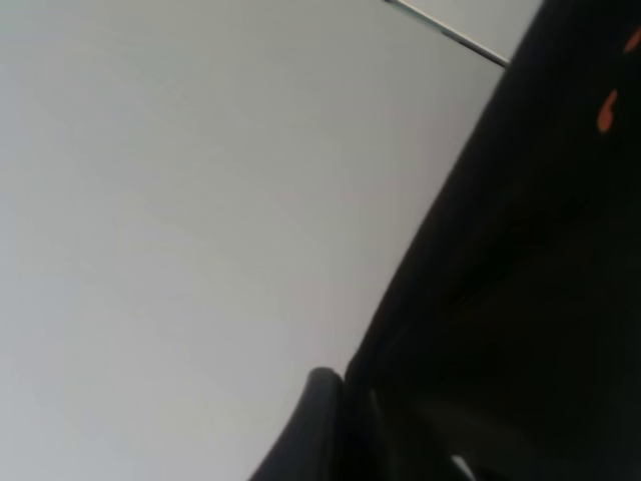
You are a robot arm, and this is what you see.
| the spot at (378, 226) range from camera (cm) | 43.2 |
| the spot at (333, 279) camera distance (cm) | 42.0 |
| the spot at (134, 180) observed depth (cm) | 42.5 |
